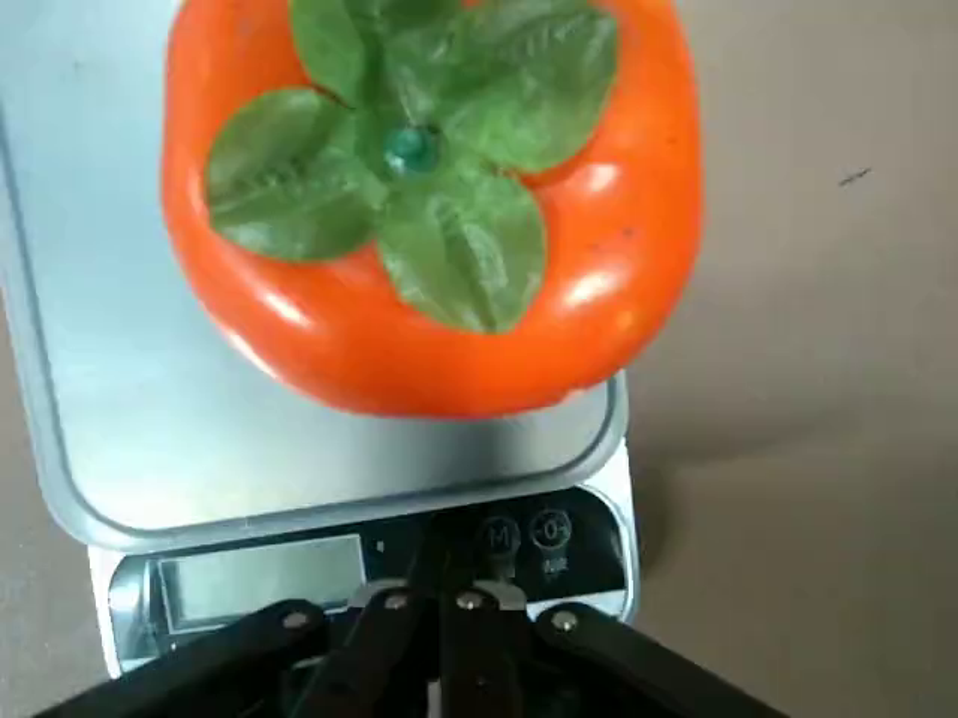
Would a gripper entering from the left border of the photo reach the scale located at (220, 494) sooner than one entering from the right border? yes
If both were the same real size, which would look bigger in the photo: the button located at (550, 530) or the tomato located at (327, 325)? the tomato
